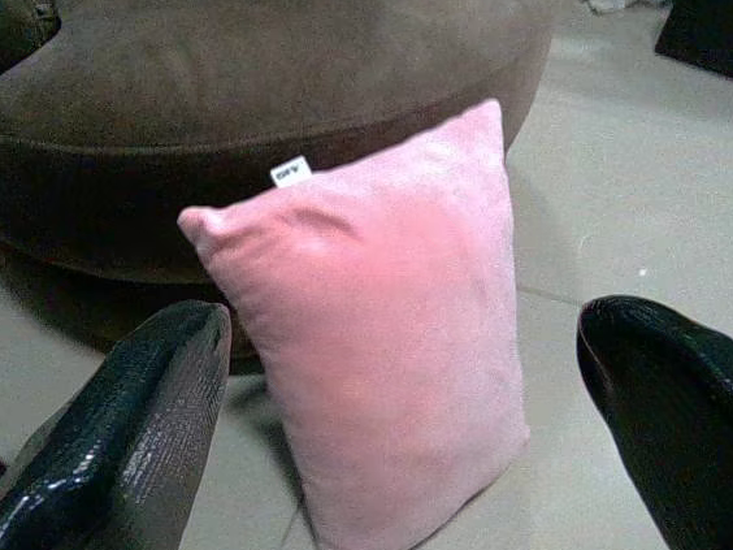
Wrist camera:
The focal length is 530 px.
The surface at (x=394, y=333) lies at roughly 404mm from the camera.
The camera is separated from the small white tag at (x=293, y=169) by 403mm.
The surface at (x=337, y=81) appears at a camera distance of 431mm.
Seen from the camera, the surface at (x=133, y=147) lies at a depth of 408mm.
